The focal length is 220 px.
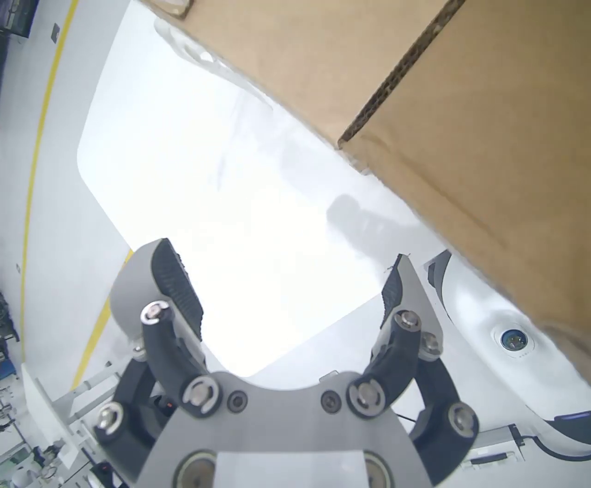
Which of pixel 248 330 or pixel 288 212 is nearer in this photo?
pixel 288 212

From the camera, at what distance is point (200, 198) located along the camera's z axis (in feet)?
1.119

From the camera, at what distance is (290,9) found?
0.092 m

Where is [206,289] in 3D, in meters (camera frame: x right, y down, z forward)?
(-0.141, 0.076, 0.380)

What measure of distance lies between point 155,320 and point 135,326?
0.044 feet

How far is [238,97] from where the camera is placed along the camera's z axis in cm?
28.1

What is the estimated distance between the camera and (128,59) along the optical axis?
33.9 centimetres

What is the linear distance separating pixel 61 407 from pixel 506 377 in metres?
2.028

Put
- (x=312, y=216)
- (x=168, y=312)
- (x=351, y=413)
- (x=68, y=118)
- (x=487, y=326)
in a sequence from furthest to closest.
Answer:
(x=68, y=118)
(x=487, y=326)
(x=312, y=216)
(x=168, y=312)
(x=351, y=413)

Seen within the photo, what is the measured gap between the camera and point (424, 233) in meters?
0.234

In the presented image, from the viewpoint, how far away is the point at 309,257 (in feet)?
0.959

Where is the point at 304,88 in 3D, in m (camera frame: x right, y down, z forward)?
(0.007, -0.073, 0.100)

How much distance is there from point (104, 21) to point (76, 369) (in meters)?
3.200

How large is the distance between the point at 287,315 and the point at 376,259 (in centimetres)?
15.2

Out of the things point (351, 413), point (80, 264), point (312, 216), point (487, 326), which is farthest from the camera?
point (80, 264)

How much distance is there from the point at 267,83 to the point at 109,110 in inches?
17.83

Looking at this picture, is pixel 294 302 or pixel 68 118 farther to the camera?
pixel 68 118

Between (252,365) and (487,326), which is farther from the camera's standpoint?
(487,326)

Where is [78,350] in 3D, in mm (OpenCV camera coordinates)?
(-2161, 1073, 2121)

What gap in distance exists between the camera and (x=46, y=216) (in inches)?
71.71

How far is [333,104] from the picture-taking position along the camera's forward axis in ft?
0.320

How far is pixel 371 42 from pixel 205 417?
0.143 m

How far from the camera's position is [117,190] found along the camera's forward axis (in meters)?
0.415
